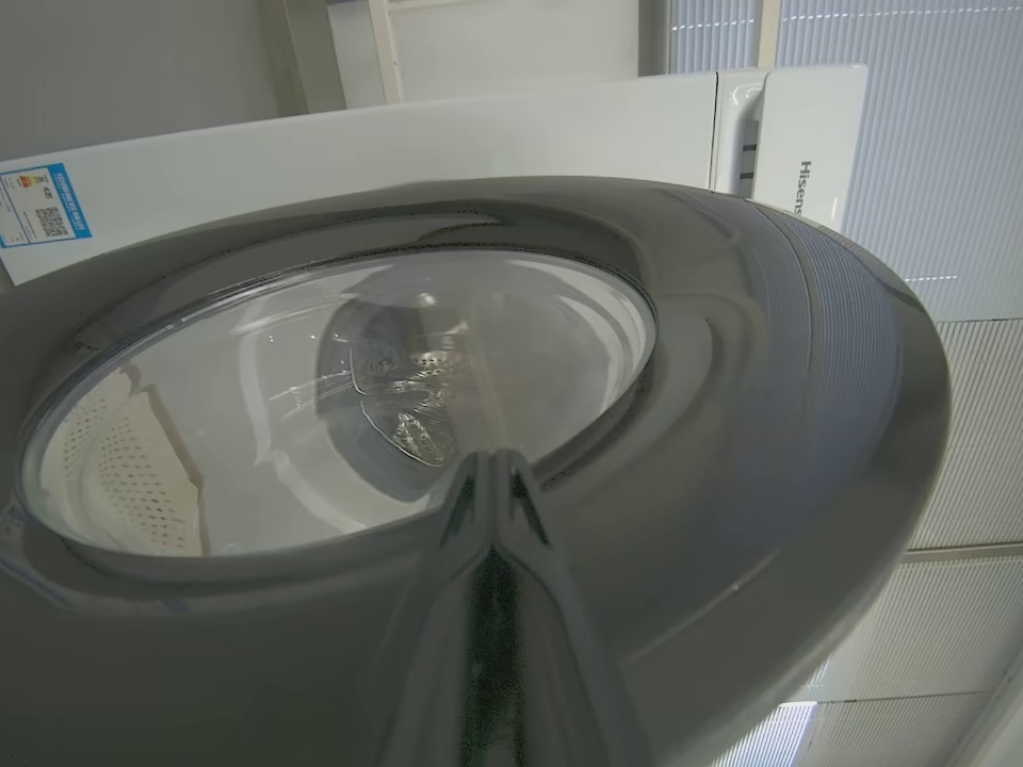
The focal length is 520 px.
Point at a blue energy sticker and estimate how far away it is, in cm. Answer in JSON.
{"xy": [29, 206], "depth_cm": 47.6}
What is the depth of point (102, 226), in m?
0.480
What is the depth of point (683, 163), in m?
0.422
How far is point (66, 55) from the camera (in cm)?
52.6
